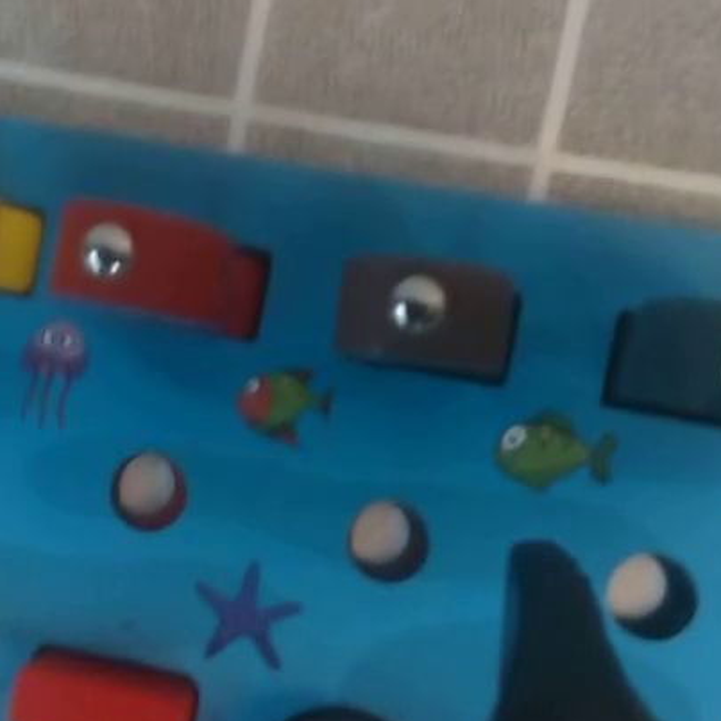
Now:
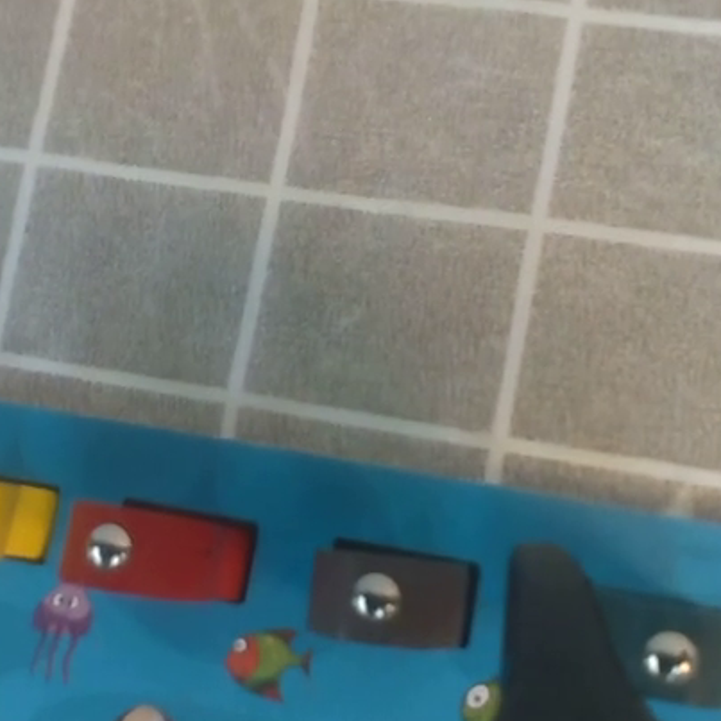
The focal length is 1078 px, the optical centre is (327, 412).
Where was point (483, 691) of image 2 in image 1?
[520, 432]
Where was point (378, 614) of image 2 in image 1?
[417, 327]
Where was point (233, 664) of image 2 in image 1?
[245, 406]
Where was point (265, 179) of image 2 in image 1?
out of view
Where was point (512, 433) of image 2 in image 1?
[561, 148]
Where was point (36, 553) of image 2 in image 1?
[22, 286]
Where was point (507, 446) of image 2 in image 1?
[554, 162]
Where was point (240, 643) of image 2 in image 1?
[253, 383]
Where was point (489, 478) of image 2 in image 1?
[533, 199]
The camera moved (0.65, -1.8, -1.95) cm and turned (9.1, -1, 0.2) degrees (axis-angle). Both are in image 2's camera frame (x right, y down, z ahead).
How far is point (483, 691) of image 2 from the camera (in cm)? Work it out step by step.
In image 1: (520, 432)
Lens distortion: small
Without the rotation = (520, 432) rotated by (-9.1, 1, -0.2) degrees = (543, 605)
Parallax in y = 605 - 691 = -86 px
Pixels from centre = 605 - 412 = 193 px
Depth = (focal length * move down - pixels from centre * move ahead) / parallax = (1078 * (-1.8) - 193 * (-1.95)) / (-86) = (-1940.4 - (-376.35)) / (-86) = -1564.05 / (-86) = 18.2 cm
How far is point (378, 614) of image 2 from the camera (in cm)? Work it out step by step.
In image 1: (417, 327)
Lens distortion: small
Without the rotation = (417, 327) rotated by (-9.1, 1, -0.2) degrees = (436, 498)
Parallax in y = 498 - 614 = -116 px
Pixels from centre = 498 - 412 = 86 px
Depth = (focal length * move down - pixels from centre * move ahead) / parallax = (1078 * (-1.8) - 86 * (-1.95)) / (-116) = (-1940.4 - (-167.7)) / (-116) = -1772.7 / (-116) = 15.3 cm
